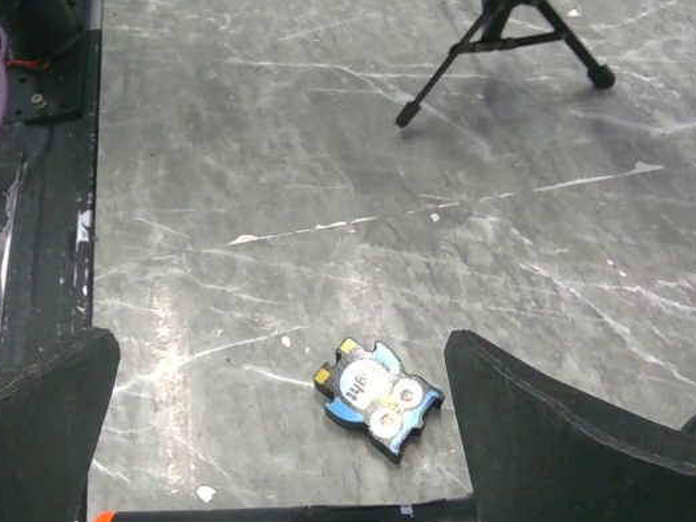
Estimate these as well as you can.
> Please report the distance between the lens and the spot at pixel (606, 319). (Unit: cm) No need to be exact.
Somewhere near 39 cm.
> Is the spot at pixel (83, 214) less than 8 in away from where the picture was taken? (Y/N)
N.
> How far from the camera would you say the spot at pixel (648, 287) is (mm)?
Close to 399 mm.
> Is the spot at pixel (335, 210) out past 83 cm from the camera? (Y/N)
N.
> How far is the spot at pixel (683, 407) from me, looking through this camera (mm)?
It's about 359 mm away.
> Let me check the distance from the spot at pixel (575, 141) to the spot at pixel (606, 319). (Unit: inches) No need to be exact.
Roughly 6 in.
